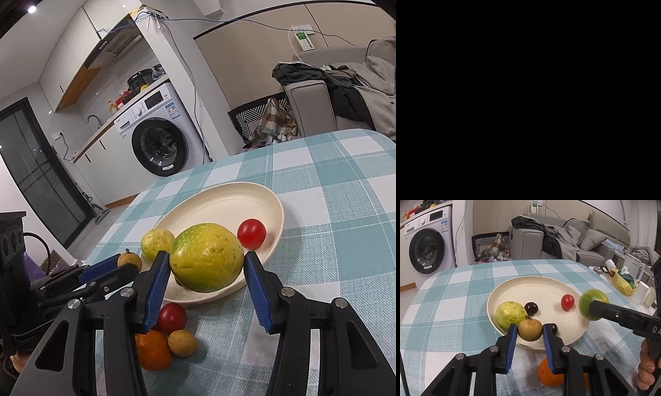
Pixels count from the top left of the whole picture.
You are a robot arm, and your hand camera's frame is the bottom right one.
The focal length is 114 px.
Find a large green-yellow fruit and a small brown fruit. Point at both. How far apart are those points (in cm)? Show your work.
Large green-yellow fruit: at (585, 304), depth ≈ 14.7 cm
Small brown fruit: at (530, 330), depth ≈ 11.3 cm
Offset across the image ≈ 8.1 cm
Depth offset = 14.7 - 11.3 = 3.4 cm
Distance = sqrt(offset across the image^2 + depth offset^2) = sqrt(8.1^2 + 3.4^2) = 8.8 cm
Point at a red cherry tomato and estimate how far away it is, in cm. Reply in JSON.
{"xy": [567, 302], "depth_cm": 21.8}
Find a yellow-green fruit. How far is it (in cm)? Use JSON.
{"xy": [510, 318], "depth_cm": 15.2}
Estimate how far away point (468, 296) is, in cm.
24.8
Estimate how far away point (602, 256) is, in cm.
130.4
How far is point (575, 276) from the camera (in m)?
0.381
